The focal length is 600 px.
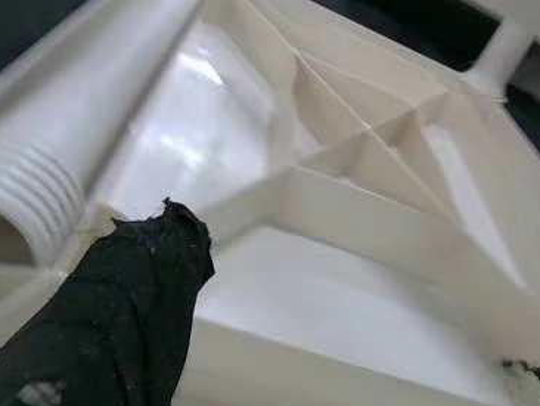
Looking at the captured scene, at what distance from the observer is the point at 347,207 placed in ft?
0.965

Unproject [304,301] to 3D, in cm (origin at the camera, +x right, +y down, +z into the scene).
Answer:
(1.5, 4.2, 25.5)

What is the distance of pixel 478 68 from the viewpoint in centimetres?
59.6

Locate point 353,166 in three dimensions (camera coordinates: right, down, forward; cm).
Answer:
(4.9, -2.1, 34.8)

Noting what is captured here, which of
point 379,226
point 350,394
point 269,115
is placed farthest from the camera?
point 269,115

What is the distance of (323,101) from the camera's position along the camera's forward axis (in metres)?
0.391

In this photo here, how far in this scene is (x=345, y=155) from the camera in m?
0.343

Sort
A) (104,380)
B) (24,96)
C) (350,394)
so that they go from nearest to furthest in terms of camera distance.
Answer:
(104,380) → (350,394) → (24,96)

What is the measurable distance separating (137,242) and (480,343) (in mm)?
236

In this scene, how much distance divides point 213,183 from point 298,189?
0.132 ft

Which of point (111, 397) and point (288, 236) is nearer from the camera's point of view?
point (111, 397)

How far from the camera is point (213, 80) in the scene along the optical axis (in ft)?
1.260

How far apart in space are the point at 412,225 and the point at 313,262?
5.7cm

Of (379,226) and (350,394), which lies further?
(379,226)

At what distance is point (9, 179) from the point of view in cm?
18.5

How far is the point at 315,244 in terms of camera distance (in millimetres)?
293

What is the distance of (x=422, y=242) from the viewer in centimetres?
30.2

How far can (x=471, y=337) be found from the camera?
0.926ft

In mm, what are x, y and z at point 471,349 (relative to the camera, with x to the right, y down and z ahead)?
(94, 69, 275)

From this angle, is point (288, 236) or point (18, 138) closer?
point (18, 138)

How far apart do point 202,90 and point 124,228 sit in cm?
28.4

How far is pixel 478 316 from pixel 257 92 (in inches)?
7.95
